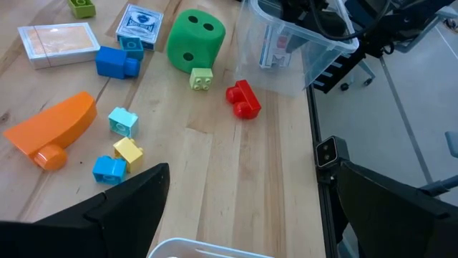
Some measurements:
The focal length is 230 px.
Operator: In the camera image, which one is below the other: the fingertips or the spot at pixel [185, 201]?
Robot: the spot at pixel [185, 201]
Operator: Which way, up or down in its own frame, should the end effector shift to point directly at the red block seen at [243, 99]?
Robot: down
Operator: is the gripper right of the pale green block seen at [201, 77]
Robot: yes
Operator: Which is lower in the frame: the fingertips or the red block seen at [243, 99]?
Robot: the fingertips
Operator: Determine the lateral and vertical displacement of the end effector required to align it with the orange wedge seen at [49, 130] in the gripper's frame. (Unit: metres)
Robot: left 0.216 m, down 0.033 m
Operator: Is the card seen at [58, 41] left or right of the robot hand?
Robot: left
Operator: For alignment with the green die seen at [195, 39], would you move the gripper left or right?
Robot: left
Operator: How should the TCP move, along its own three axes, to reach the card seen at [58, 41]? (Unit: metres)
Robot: left 0.267 m, up 0.063 m, forward 0.266 m
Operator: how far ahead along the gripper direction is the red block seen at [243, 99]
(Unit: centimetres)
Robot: 29.2 cm
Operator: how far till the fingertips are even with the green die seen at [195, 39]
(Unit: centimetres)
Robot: 28.9 cm
